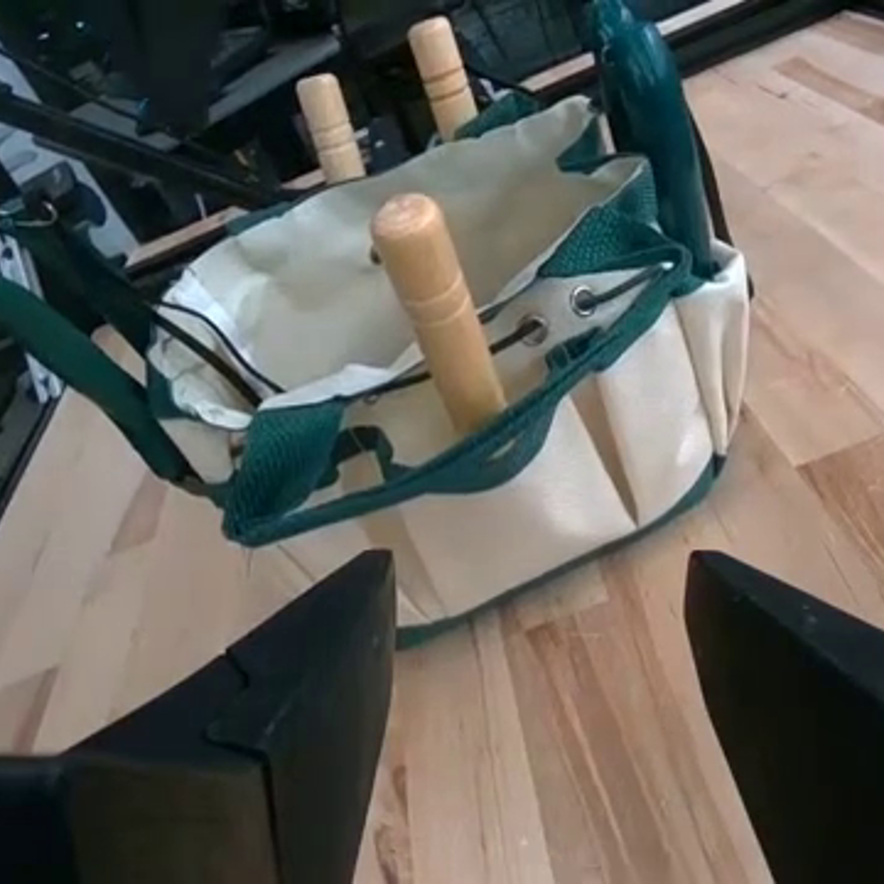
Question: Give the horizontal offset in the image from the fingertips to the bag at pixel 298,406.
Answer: 6.5 cm left

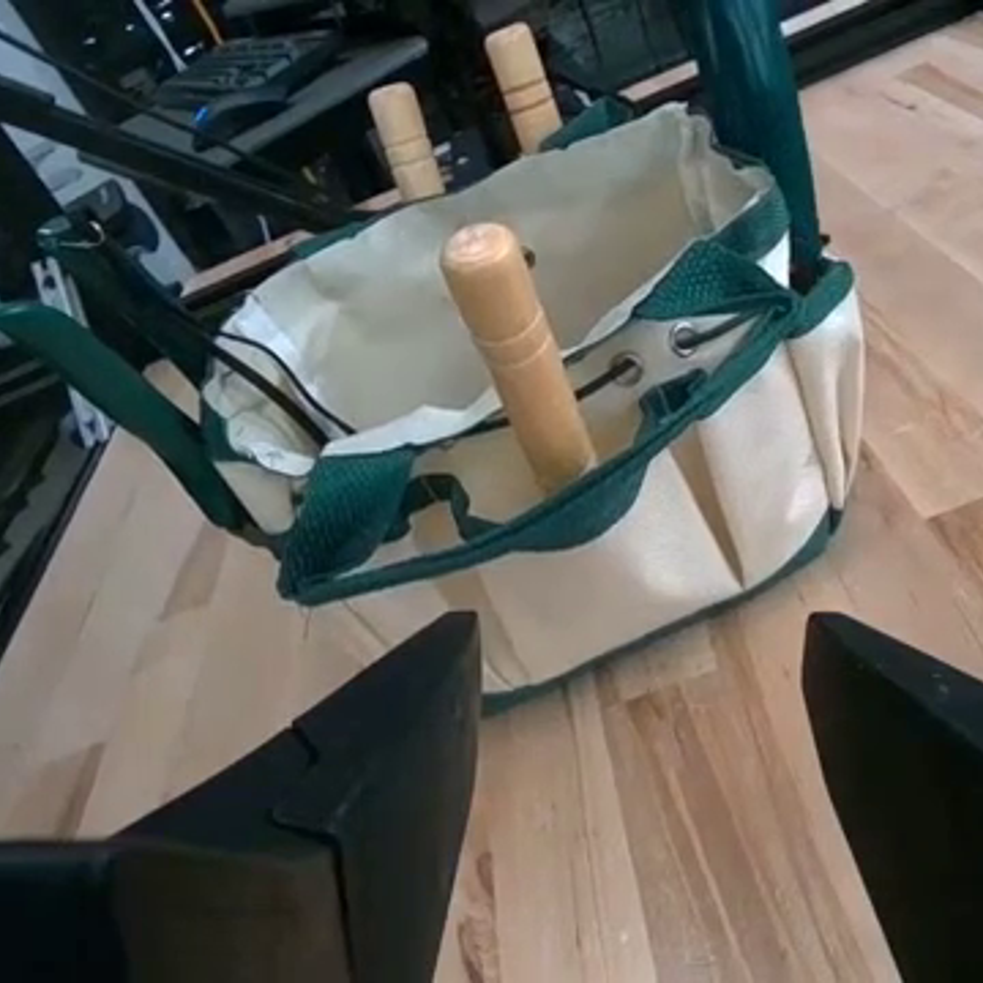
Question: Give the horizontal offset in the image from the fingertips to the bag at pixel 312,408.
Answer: 10.2 cm left

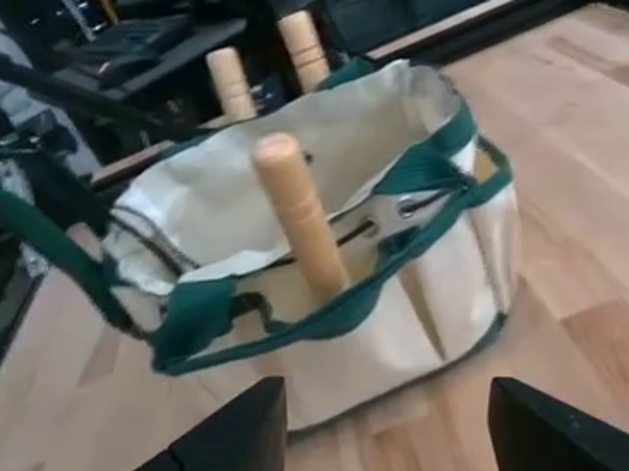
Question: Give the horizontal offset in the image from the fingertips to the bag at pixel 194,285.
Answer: 7.4 cm left

